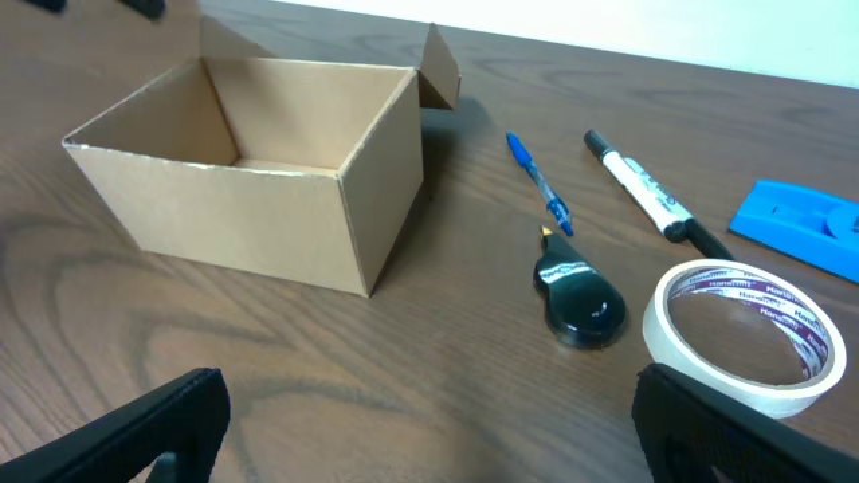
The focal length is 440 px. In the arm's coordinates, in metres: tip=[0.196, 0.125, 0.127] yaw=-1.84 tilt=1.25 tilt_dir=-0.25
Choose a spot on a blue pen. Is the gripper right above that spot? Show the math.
Blue pen: pixel (556, 207)
Going straight down, the gripper lands: below the picture
Offset right in the picture ≈ 0.090 m
Offset up in the picture ≈ 0.216 m
Picture right, in the arm's axes = (cos(yaw), sin(yaw)) = (cos(-1.84), sin(-1.84)) = (-0.266, -0.964)
Picture up, in the arm's axes = (-sin(yaw), cos(yaw)) = (0.964, -0.266)
Move = offset right * picture right + offset up * picture up = 0.090 * (-0.266, -0.964) + 0.216 * (0.964, -0.266) = (0.184, -0.144) m
New position = tip + move = (0.196, 0.125) + (0.184, -0.144) = (0.380, -0.019) m
Length of the move = sqrt(0.184^2 + (-0.144)^2) = 0.234 m
Lined up (within 0.02 m)? 0.234 >= 0.02, so no
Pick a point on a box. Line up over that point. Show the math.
Box: pixel (258, 179)
Going straight down, the gripper lands: below the picture
Offset right in the picture ≈ -0.096 m
Offset up in the picture ≈ 0.153 m
Picture right, in the arm's axes = (cos(yaw), sin(yaw)) = (cos(-1.84), sin(-1.84)) = (-0.266, -0.964)
Picture up, in the arm's axes = (-sin(yaw), cos(yaw)) = (0.964, -0.266)
Move = offset right * picture right + offset up * picture up = -0.096 * (-0.266, -0.964) + 0.153 * (0.964, -0.266) = (0.173, 0.052) m
New position = tip + move = (0.196, 0.125) + (0.173, 0.052) = (0.369, 0.177) m
Length of the move = sqrt(0.173^2 + 0.052^2) = 0.181 m
Lined up to begin with (within 0.02 m)? 0.181 >= 0.02, so no
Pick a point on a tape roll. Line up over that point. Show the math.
Tape roll: pixel (726, 279)
Going straight down, the gripper lands: below the picture
Offset right in the picture ≈ 0.177 m
Offset up in the picture ≈ 0.134 m
Picture right, in the arm's axes = (cos(yaw), sin(yaw)) = (cos(-1.84), sin(-1.84)) = (-0.266, -0.964)
Picture up, in the arm's axes = (-sin(yaw), cos(yaw)) = (0.964, -0.266)
Move = offset right * picture right + offset up * picture up = 0.177 * (-0.266, -0.964) + 0.134 * (0.964, -0.266) = (0.082, -0.206) m
New position = tip + move = (0.196, 0.125) + (0.082, -0.206) = (0.278, -0.081) m
Length of the move = sqrt(0.082^2 + (-0.206)^2) = 0.222 m
Lined up to begin with (within 0.02 m)? 0.222 >= 0.02, so no
